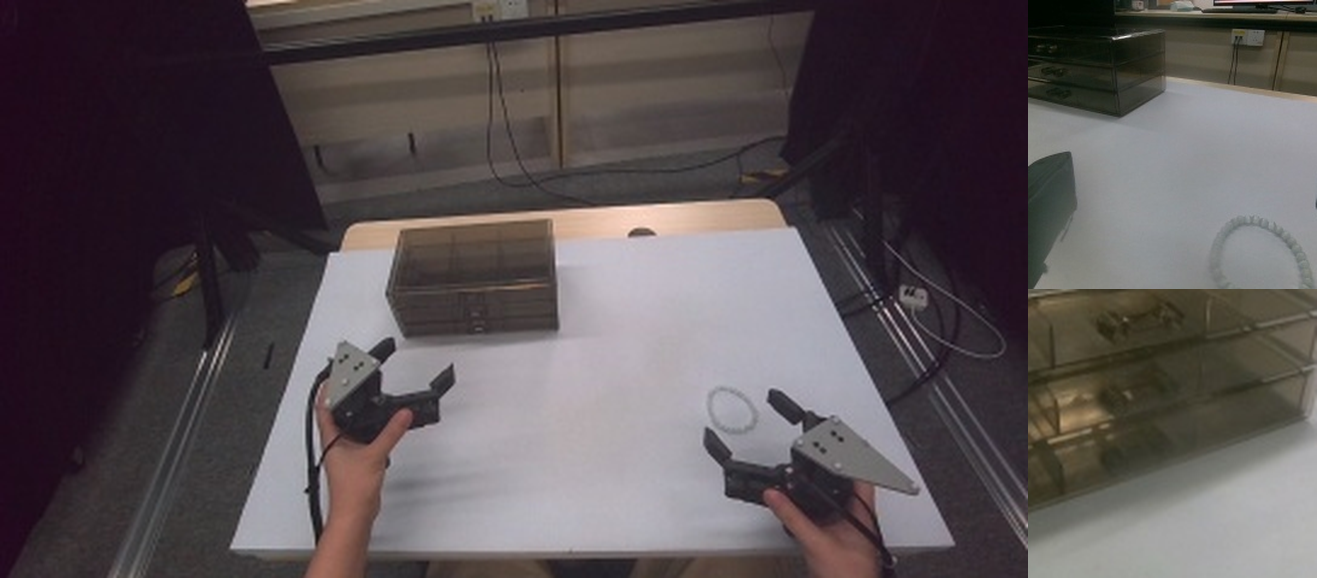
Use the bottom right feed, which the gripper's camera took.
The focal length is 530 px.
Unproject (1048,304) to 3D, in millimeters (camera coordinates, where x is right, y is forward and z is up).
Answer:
(-45, 190, 47)

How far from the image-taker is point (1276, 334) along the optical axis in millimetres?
262

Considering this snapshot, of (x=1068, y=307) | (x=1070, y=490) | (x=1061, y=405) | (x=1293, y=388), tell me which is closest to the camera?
(x=1068, y=307)

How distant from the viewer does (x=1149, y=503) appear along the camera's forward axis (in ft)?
0.83

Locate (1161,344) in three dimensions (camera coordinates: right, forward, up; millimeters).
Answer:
(-5, 227, 39)

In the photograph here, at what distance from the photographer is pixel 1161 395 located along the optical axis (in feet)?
0.80

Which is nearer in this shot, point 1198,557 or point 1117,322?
point 1117,322

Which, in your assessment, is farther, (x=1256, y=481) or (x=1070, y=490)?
(x=1256, y=481)

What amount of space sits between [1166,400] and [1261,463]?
0.225ft

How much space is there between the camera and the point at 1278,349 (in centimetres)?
26.9

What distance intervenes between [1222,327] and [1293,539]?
0.330 feet

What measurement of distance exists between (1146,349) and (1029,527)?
0.09m

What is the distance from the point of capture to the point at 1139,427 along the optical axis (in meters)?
0.25

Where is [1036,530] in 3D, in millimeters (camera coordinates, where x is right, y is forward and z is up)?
(-59, 233, -42)

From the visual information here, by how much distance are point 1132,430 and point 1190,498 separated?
44 mm

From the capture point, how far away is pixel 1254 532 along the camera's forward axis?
0.24 metres

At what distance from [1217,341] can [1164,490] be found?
0.08 metres

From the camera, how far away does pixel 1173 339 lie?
0.23 metres

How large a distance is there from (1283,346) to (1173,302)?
76 mm

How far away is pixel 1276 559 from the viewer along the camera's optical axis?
0.761 feet

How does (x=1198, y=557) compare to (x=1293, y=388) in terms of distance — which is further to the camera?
(x=1293, y=388)

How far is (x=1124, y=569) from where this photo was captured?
0.22 m

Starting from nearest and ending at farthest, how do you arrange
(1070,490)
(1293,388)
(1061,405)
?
(1061,405), (1070,490), (1293,388)
